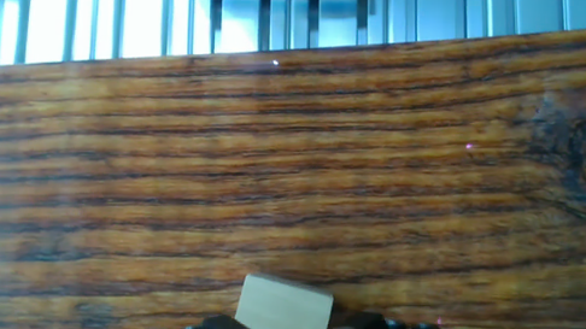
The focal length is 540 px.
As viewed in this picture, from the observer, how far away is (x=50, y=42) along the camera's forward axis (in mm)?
454

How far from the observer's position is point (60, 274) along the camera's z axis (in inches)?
16.74

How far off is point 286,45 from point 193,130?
4.04 inches

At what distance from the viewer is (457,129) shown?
0.43 metres

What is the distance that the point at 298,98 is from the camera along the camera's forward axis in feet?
1.43

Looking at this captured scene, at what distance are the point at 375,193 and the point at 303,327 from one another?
4.83 inches

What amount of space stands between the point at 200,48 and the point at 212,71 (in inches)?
0.88

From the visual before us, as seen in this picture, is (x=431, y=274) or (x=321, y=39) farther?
(x=321, y=39)

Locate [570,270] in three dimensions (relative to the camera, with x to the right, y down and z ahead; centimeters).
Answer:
(21.0, 8.0, 40.9)

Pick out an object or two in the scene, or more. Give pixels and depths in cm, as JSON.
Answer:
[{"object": "small block", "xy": [283, 311], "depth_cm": 35.7}, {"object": "wooden board", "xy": [397, 175], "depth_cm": 42.5}]

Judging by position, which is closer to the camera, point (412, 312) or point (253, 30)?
point (412, 312)

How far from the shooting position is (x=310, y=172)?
16.85 inches

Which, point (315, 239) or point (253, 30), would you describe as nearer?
point (315, 239)

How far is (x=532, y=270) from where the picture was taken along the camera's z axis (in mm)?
410

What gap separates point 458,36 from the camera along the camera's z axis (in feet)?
1.44

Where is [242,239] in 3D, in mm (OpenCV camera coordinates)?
(-39, 58, 423)

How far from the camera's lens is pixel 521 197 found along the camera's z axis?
0.42 metres

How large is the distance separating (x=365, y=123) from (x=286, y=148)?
0.07m
